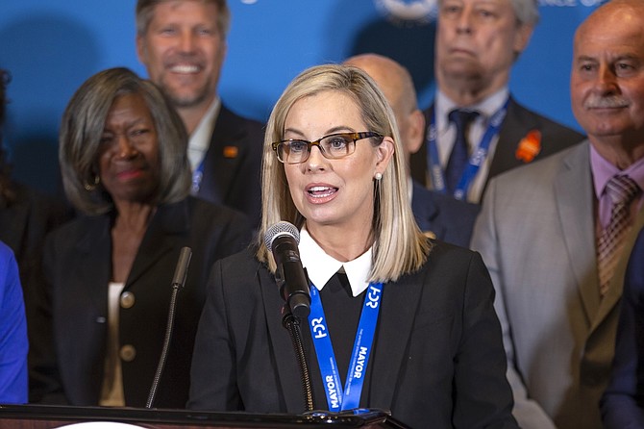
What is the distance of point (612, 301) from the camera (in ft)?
22.7

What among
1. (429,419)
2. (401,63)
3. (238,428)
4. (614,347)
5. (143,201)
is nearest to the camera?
(238,428)

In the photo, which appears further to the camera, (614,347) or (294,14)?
(294,14)

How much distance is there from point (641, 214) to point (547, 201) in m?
0.75

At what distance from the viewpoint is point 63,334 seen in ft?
24.6

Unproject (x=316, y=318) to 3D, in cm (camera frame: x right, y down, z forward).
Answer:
(-1, 26, 525)

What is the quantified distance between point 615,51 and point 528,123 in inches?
72.3

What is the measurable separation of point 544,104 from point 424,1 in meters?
0.72

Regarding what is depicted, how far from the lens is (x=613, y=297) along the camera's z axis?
692 cm

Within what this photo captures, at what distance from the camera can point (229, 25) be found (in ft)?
31.3

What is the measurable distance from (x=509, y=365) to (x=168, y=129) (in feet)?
4.94

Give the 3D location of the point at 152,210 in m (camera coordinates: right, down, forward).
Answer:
(-0.62, -0.02, 7.78)

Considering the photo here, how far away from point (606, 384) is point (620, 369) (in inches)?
41.2

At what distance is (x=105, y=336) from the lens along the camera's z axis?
741 cm

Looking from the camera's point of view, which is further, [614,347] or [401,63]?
[401,63]

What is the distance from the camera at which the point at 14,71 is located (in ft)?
32.5

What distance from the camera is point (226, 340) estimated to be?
17.7 ft

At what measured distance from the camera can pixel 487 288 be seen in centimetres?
551

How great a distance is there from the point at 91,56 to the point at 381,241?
14.9ft

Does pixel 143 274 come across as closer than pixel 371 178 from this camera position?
No

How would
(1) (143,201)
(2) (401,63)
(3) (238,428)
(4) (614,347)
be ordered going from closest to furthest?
1. (3) (238,428)
2. (4) (614,347)
3. (1) (143,201)
4. (2) (401,63)

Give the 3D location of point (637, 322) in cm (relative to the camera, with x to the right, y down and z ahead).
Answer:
(88, 30, 592)

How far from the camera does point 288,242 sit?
4629 millimetres
